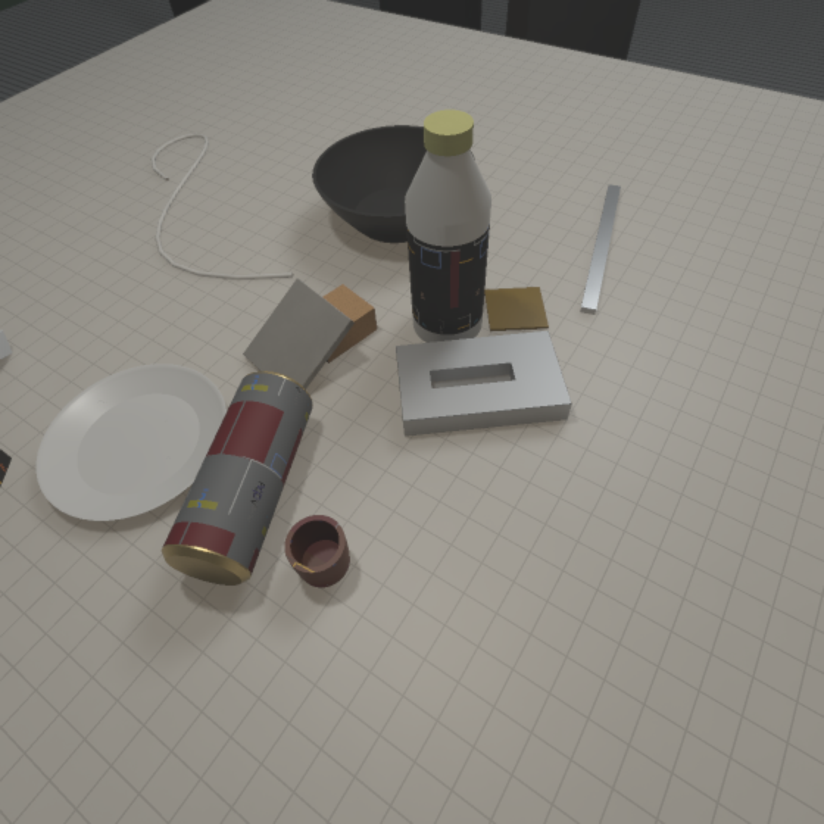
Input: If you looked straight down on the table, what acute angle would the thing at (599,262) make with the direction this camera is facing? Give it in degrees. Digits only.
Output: 22
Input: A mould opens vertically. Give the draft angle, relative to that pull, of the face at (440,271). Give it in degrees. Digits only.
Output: 0
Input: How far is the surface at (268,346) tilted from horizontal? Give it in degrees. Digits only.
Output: 30
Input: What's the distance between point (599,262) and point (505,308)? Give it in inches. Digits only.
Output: 4
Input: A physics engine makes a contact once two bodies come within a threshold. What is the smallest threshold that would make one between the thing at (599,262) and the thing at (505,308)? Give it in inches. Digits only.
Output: 1
